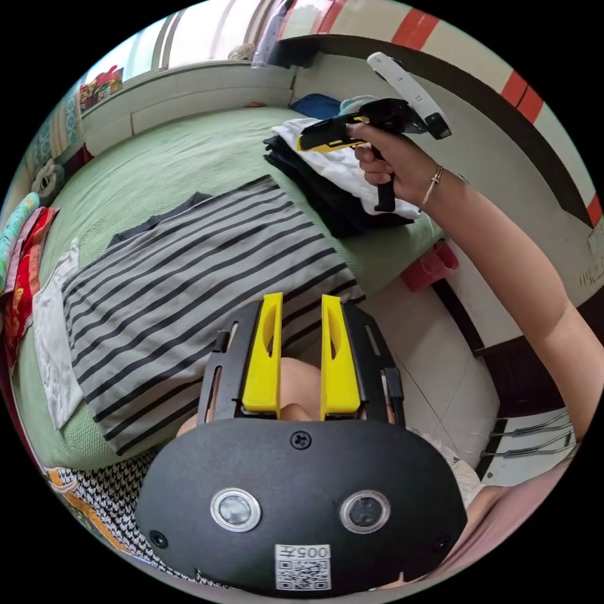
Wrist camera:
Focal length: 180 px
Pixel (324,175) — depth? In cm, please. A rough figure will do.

30

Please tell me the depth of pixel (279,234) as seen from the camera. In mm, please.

336

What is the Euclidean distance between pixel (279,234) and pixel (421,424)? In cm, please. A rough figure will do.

128

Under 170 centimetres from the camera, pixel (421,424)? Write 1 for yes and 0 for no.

1

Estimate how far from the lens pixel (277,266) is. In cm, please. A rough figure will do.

31

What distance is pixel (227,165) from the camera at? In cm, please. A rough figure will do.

43

